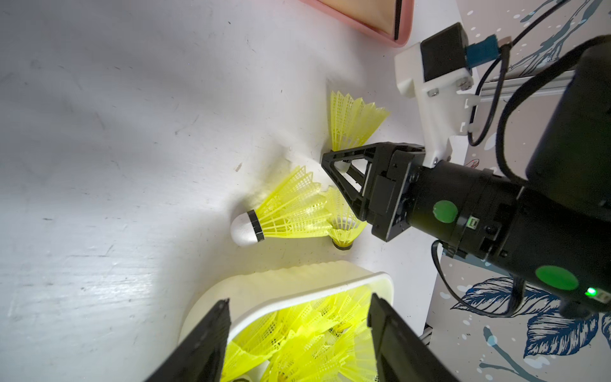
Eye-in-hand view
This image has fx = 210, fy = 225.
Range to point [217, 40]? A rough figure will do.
About 15 cm
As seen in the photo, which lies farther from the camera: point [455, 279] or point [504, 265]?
Point [455, 279]
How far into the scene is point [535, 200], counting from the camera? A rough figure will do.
About 12 cm
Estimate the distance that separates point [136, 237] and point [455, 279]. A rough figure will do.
About 81 cm
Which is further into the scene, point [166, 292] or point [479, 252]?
Point [166, 292]
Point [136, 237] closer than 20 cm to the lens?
Yes
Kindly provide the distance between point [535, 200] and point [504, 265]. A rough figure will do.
About 4 cm
